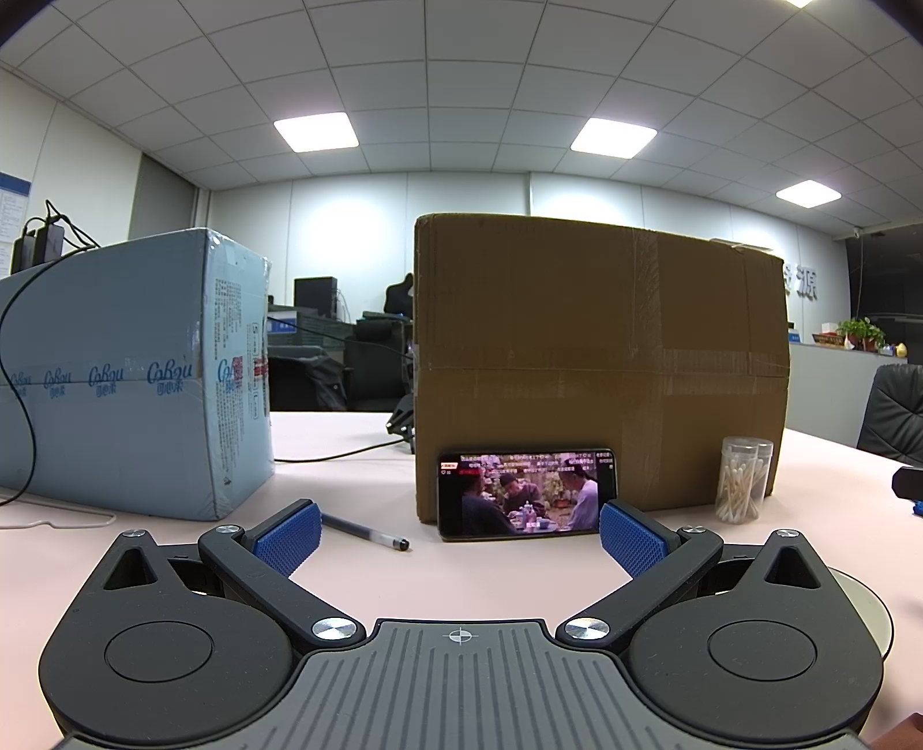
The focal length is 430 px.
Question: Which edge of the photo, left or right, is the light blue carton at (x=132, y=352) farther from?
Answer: right

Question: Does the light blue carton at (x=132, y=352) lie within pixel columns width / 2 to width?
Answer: no

